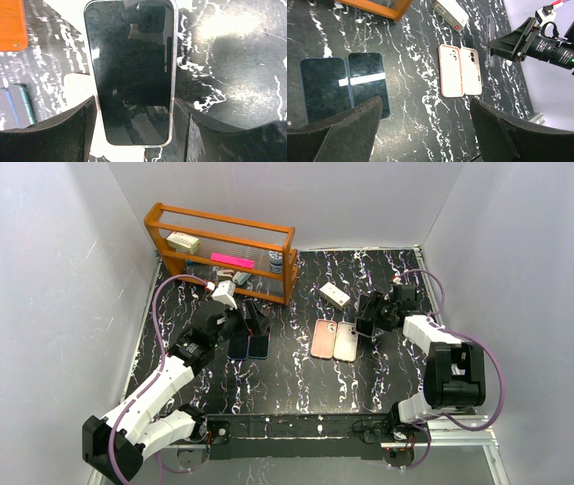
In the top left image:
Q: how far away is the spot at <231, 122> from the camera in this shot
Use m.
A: 0.164
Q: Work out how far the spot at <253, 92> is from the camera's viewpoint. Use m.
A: 0.148
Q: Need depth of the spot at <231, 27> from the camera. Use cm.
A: 14.4
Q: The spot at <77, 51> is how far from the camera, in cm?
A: 24.4
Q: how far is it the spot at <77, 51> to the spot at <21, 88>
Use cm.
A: 21.6
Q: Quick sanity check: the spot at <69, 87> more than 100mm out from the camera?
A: yes
